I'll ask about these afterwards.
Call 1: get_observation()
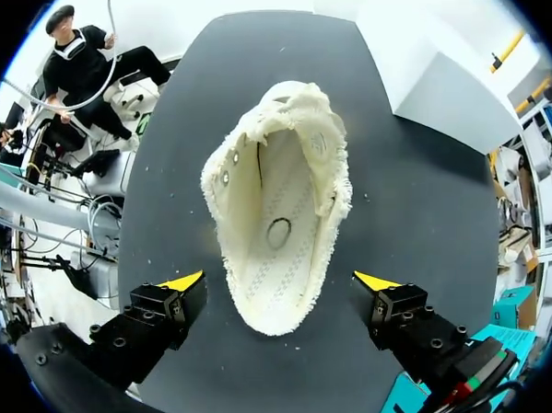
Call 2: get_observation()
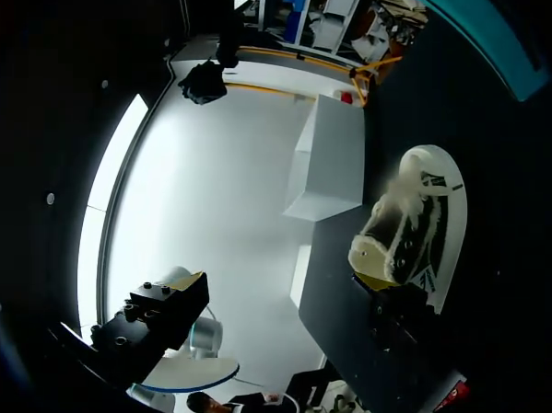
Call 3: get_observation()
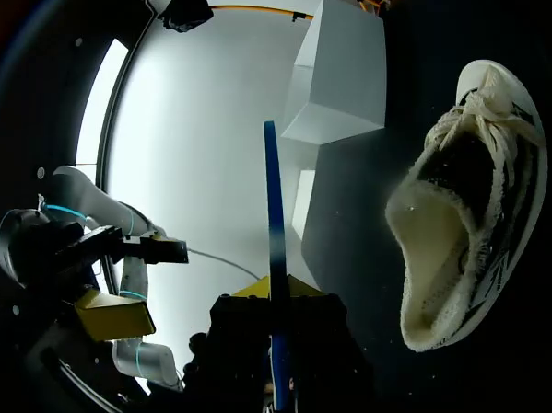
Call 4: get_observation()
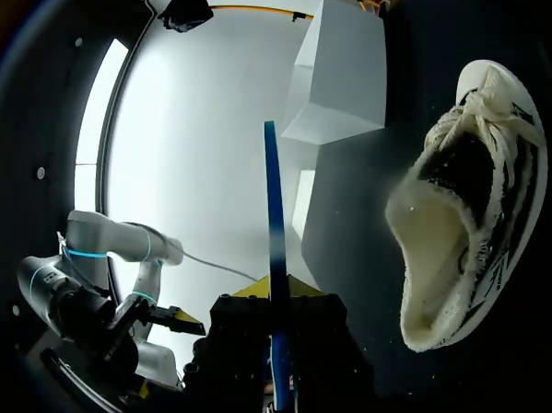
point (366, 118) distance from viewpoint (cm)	27.4
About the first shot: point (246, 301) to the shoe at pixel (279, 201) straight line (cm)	10.2
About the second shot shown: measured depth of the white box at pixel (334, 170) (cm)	42.5
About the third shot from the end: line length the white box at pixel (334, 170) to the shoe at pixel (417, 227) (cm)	29.5
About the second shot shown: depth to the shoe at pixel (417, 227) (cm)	14.8
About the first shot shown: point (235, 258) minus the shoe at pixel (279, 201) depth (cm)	-5.2
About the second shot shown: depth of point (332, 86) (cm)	186.6
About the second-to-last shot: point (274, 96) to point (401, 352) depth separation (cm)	121.9
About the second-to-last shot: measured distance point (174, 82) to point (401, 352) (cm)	196.9
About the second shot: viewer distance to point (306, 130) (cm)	65.1
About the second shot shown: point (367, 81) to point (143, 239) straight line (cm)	278.3
